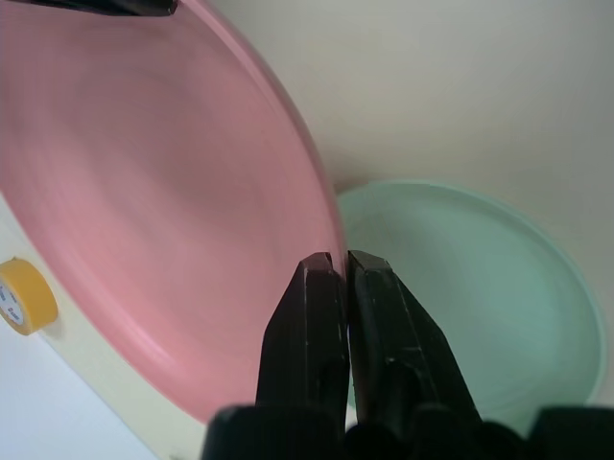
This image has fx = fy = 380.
### Tell me how far into the scene the spot at pixel [204, 235] sits, measured from the camera.
A. 16.0 cm B. 34.5 cm C. 74.6 cm D. 7.4 cm
A. 16.0 cm

### Between the spot at pixel [475, 105] and the spot at pixel [378, 170], which is at greater depth?
A. the spot at pixel [378, 170] B. the spot at pixel [475, 105]
A. the spot at pixel [378, 170]

### what is distance of the spot at pixel [547, 312] to the camera
A. 4.8 cm B. 19.6 cm C. 2.4 cm D. 9.7 cm
B. 19.6 cm

### Does the gap between the lens and the spot at pixel [326, 69] exceed 10 cm?
A. No B. Yes
B. Yes

### From where this photo was taken, how far away is the spot at pixel [385, 140]?
A. 11.7 cm B. 20.8 cm C. 36.8 cm D. 6.6 cm
B. 20.8 cm

### Could you check if the spot at pixel [347, 90] is closer to the camera than 9 cm?
A. No B. Yes
A. No

